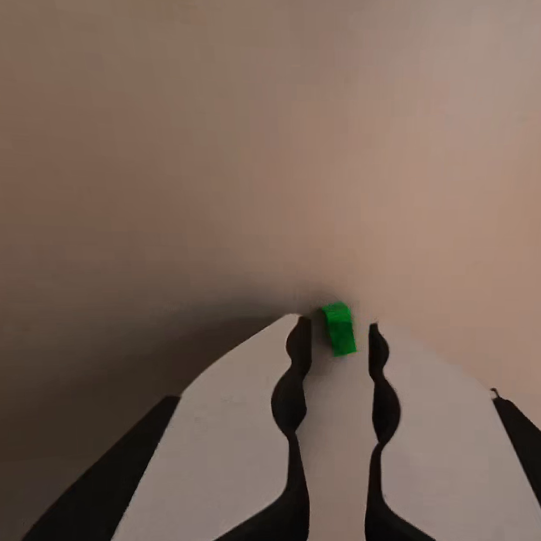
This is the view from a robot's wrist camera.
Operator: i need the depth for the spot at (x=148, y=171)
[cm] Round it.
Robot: Roughly 14 cm.
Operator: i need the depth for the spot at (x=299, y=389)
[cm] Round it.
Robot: Roughly 10 cm.
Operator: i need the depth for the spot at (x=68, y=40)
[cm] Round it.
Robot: Roughly 13 cm.
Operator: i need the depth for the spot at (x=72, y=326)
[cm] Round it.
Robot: Roughly 14 cm.
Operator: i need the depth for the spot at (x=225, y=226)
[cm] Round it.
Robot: Roughly 14 cm.
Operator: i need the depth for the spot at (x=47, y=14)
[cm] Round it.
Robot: Roughly 13 cm.
